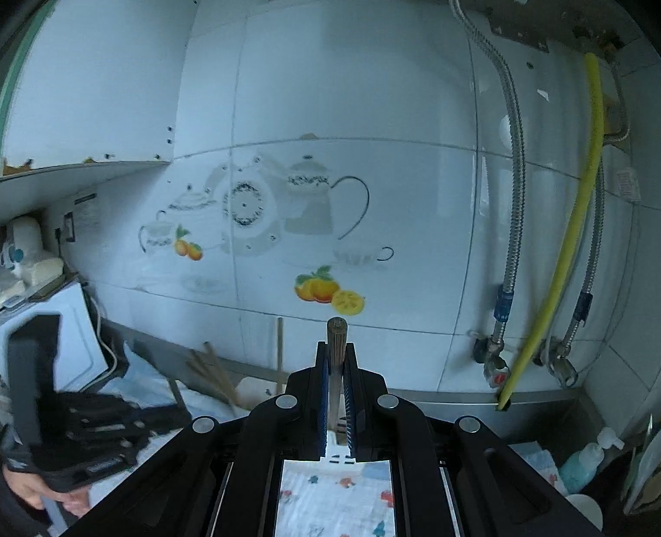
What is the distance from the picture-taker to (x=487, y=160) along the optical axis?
0.893ft

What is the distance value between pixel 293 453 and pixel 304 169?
32.1 centimetres

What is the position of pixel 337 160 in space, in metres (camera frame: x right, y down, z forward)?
(0.009, -0.136, 0.316)

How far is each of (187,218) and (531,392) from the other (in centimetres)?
65.2

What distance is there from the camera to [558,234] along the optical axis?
0.267 m

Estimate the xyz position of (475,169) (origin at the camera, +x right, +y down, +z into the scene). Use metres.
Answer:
(0.179, -0.125, 0.279)

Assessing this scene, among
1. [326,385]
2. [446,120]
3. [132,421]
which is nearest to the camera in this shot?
[326,385]

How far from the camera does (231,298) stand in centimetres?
40.6

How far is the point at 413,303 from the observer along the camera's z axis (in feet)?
1.126

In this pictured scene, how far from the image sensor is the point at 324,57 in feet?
0.909

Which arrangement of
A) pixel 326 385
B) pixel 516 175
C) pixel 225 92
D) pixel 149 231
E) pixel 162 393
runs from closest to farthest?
pixel 326 385 < pixel 516 175 < pixel 225 92 < pixel 149 231 < pixel 162 393

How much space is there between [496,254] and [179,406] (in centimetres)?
39.3

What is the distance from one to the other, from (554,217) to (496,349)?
20.1cm

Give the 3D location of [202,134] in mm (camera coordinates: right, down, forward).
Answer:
(-197, -211, 341)

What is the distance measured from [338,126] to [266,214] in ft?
0.501

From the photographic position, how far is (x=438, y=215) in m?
0.307

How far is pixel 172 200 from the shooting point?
15.05 inches

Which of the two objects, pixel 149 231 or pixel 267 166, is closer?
pixel 267 166

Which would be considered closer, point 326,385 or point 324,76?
point 326,385

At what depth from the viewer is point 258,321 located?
0.406m

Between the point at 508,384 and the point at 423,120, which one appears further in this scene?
the point at 508,384

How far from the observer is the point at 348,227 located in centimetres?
33.6

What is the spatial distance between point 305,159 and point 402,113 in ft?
0.450
